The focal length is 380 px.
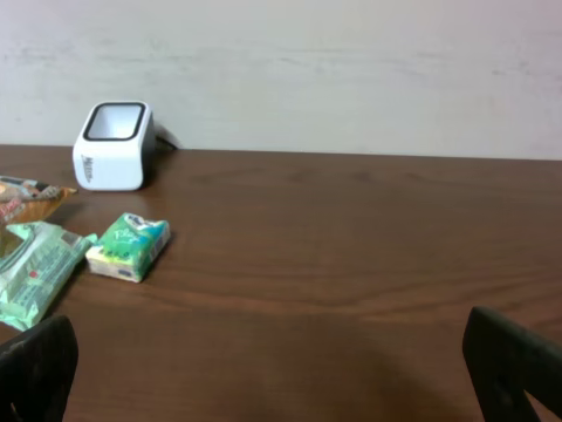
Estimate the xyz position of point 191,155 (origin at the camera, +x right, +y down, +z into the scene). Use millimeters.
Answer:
(-142, -88, 595)

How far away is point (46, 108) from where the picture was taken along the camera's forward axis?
586mm

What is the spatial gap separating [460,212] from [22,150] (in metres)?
0.66

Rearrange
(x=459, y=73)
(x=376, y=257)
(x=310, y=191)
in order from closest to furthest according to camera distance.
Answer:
(x=376, y=257) < (x=310, y=191) < (x=459, y=73)

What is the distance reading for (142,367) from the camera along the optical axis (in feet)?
0.89

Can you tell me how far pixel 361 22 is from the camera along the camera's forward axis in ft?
1.67

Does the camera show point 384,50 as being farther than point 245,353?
Yes

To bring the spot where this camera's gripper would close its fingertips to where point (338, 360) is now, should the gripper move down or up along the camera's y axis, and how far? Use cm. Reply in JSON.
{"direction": "down", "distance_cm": 7.5}

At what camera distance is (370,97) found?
56.1 centimetres

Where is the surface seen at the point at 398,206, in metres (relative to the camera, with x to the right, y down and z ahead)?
(0.142, -0.005, 0.468)

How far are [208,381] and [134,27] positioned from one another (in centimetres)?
48.2

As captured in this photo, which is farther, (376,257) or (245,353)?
(376,257)

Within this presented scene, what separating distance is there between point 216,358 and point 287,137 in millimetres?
393

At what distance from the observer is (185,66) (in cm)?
54.6

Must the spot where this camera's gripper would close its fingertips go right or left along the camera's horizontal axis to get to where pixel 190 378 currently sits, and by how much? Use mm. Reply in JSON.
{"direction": "left", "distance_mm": 59}

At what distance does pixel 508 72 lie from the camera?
53.6 centimetres

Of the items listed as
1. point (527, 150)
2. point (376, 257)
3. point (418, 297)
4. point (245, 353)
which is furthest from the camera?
point (527, 150)

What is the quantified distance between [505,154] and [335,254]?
1.258 feet

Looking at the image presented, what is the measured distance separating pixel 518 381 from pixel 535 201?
1.619 ft

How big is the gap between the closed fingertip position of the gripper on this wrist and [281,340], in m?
0.21

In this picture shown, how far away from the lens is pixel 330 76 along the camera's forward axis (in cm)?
54.7

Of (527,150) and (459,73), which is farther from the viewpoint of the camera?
(527,150)

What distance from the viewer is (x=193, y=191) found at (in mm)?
493

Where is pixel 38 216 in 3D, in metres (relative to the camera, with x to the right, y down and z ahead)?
(-0.254, 0.006, 0.384)

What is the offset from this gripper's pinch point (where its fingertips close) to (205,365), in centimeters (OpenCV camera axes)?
(-5.1, 7.8, 18.0)

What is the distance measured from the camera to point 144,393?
254 mm

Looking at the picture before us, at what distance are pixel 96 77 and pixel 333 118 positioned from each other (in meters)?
0.36
